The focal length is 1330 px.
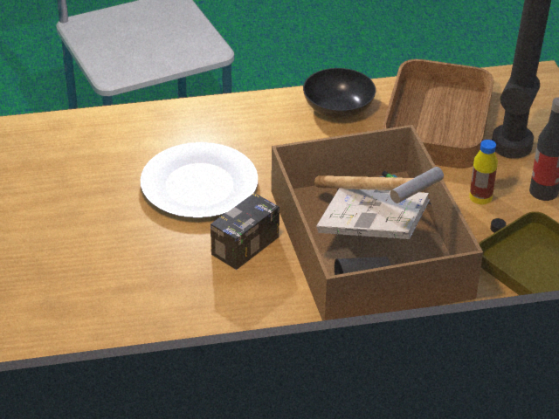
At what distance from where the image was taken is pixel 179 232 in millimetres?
2665

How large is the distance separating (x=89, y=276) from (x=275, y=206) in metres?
0.385

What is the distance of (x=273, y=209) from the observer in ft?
8.516

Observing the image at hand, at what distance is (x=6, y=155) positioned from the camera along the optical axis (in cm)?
284.4

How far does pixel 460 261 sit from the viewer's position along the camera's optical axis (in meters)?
2.454

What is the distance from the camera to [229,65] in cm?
398.7

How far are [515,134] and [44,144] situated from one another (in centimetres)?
101.2

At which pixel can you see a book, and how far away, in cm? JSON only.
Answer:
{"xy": [372, 214], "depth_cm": 253.4}

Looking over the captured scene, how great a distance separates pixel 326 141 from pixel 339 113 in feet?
0.678

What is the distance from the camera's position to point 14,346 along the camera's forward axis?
7.950ft

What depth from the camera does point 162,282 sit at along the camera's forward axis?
2.556 metres

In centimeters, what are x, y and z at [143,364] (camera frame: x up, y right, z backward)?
(-25.3, -22.2, -217.7)

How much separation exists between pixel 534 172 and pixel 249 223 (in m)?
0.613

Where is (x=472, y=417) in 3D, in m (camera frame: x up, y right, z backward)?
(-0.380, 0.353, -2.432)

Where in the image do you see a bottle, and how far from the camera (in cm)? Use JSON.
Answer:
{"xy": [484, 174], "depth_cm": 268.9}

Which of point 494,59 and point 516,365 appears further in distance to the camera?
point 494,59

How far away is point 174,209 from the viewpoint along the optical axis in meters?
2.692

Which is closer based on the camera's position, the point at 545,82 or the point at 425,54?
the point at 545,82

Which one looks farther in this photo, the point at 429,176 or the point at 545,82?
the point at 545,82
